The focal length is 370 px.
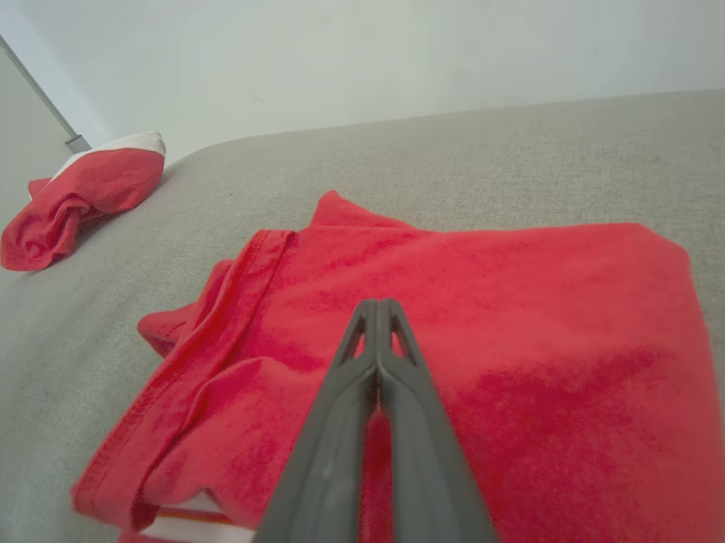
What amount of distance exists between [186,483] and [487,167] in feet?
0.79

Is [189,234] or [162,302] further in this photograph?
[189,234]

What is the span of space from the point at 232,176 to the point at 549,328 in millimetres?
373

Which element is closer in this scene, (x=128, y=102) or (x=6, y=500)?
(x=6, y=500)

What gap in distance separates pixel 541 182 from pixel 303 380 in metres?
0.18

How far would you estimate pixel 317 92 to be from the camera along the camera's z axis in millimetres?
636

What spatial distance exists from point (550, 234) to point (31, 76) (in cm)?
124.7

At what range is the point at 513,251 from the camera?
0.465 ft

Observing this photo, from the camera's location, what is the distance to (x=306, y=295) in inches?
6.66

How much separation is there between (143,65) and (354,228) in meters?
0.85

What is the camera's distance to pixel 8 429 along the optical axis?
245 millimetres

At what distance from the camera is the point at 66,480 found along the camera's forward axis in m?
0.20

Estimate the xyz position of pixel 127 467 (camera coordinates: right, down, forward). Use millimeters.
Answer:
(-79, 66, 129)

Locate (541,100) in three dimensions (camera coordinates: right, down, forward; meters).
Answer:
(0.237, -0.227, 0.472)

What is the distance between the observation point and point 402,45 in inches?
20.27

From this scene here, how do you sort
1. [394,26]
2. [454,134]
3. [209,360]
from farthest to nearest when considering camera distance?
[394,26]
[454,134]
[209,360]

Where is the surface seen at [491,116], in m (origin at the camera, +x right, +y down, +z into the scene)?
(0.116, -0.141, 0.327)

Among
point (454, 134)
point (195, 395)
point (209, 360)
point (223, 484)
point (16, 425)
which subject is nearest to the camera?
point (223, 484)

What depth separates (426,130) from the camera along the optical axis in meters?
0.34

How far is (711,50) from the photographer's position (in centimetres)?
35.3

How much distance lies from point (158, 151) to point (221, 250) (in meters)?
0.28

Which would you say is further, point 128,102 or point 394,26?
point 128,102

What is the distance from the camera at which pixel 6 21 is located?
2.681ft
